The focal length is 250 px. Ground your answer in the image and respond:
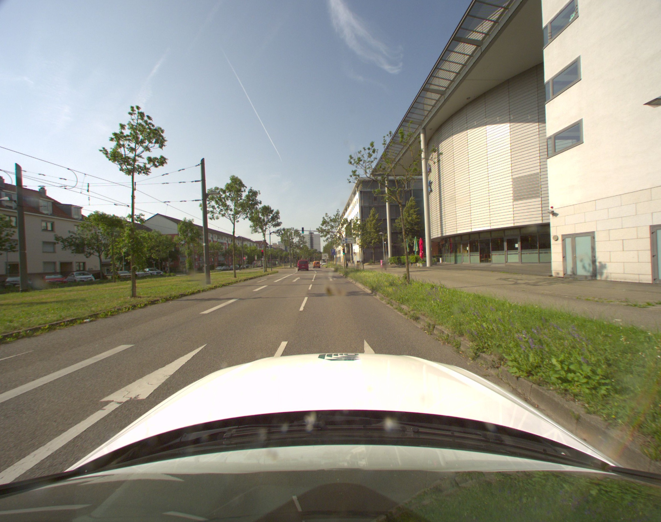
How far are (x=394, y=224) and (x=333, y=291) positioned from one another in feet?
164

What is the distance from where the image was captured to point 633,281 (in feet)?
32.5

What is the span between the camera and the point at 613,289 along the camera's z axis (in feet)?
27.8

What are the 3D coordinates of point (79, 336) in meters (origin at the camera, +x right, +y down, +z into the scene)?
(-5.66, 1.68, 5.48)

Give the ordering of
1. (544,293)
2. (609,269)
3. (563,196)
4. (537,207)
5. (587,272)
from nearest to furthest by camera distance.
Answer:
(544,293) < (609,269) < (587,272) < (563,196) < (537,207)

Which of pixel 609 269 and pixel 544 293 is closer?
pixel 544 293

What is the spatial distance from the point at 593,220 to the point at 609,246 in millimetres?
1315

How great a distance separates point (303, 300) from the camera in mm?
9866

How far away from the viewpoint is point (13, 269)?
32.2m

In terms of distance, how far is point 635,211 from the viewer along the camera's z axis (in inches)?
385

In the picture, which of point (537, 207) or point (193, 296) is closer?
point (193, 296)

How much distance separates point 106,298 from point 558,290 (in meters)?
18.2

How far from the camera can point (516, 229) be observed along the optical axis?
23.0 m

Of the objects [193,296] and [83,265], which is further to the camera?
[83,265]

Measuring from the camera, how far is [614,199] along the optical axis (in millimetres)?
10396

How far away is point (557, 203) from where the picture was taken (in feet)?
42.4

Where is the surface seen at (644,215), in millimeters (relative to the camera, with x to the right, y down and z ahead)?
(11788, -1661, 9431)

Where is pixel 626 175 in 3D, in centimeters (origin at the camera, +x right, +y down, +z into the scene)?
(1174, -335, 995)

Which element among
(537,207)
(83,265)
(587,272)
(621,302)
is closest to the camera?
(621,302)

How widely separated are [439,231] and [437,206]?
309 centimetres

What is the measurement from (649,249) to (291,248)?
67.9 metres

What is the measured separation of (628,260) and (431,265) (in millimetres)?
18663

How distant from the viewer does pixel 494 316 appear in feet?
15.4
